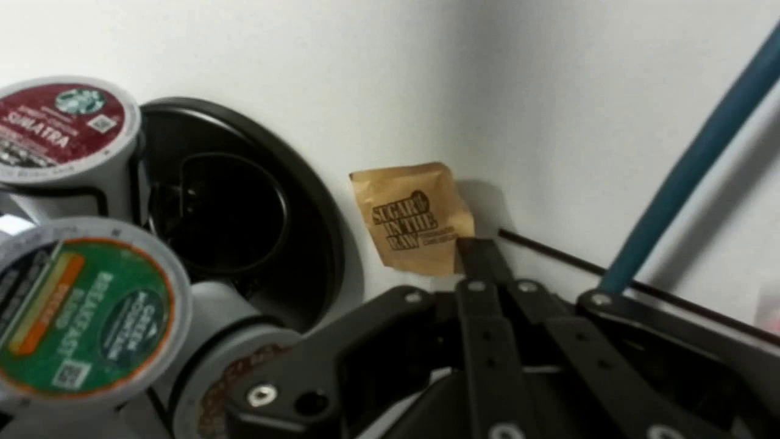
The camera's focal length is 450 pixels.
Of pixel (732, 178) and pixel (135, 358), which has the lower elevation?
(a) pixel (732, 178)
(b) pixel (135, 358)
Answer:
a
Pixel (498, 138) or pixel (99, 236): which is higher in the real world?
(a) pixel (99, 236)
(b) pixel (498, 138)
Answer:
a
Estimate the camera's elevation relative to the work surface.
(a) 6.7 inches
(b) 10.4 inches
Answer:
a
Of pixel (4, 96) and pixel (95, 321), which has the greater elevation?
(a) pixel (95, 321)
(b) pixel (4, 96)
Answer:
a
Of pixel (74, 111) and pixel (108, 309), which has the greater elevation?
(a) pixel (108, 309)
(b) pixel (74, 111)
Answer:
a
